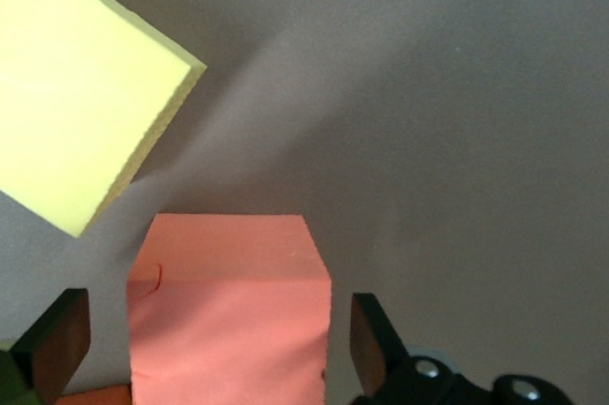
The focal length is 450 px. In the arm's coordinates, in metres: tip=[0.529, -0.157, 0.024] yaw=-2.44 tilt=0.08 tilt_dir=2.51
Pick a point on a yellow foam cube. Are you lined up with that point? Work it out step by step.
Yellow foam cube: at (33, 79)
Going straight down, the gripper lands at: (220, 316)
Gap right in the image ≈ -0.046 m
Gap up in the image ≈ 0.088 m
Image right, in the arm's axes = (cos(yaw), sin(yaw)) = (cos(-2.44), sin(-2.44)) = (-0.764, -0.645)
Image up, in the arm's axes = (-sin(yaw), cos(yaw)) = (0.645, -0.764)
Move = gap right × image right + gap up × image up = -0.046 × (-0.764, -0.645) + 0.088 × (0.645, -0.764) = (0.092, -0.038) m
Target = tip + move = (0.529, -0.157) + (0.092, -0.038) = (0.621, -0.195) m
Distance to move = √(0.092² + (-0.038)²) = 0.100 m
Lined up (within 0.02 m)? 0.100 ≥ 0.02, so no
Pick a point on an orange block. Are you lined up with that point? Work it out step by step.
Orange block: at (108, 402)
Going straight down, the gripper lands at: (220, 316)
Gap right in the image ≈ -0.053 m
Gap up in the image ≈ -0.056 m
Image right, in the arm's axes = (cos(yaw), sin(yaw)) = (cos(-2.44), sin(-2.44)) = (-0.764, -0.645)
Image up, in the arm's axes = (-sin(yaw), cos(yaw)) = (0.645, -0.764)
Move = gap right × image right + gap up × image up = -0.053 × (-0.764, -0.645) + (-0.056) × (0.645, -0.764) = (0.004, 0.077) m
Target = tip + move = (0.529, -0.157) + (0.004, 0.077) = (0.533, -0.080) m
Distance to move = √(0.004² + 0.077²) = 0.077 m
Lined up (within 0.02 m)? 0.077 ≥ 0.02, so no
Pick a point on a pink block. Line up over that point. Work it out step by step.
Pink block: at (228, 291)
Going straight down, the gripper lands at: (220, 316)
Gap right in the image ≈ 0.004 m
Gap up in the image ≈ 0.023 m
Image right, in the arm's axes = (cos(yaw), sin(yaw)) = (cos(-2.44), sin(-2.44)) = (-0.764, -0.645)
Image up, in the arm's axes = (-sin(yaw), cos(yaw)) = (0.645, -0.764)
Move = gap right × image right + gap up × image up = 0.004 × (-0.764, -0.645) + 0.023 × (0.645, -0.764) = (0.012, -0.020) m
Target = tip + move = (0.529, -0.157) + (0.012, -0.020) = (0.541, -0.177) m
Distance to move = √(0.012² + (-0.020)²) = 0.023 m
Already lined up (within 0.02 m)? 0.023 ≥ 0.02, so no
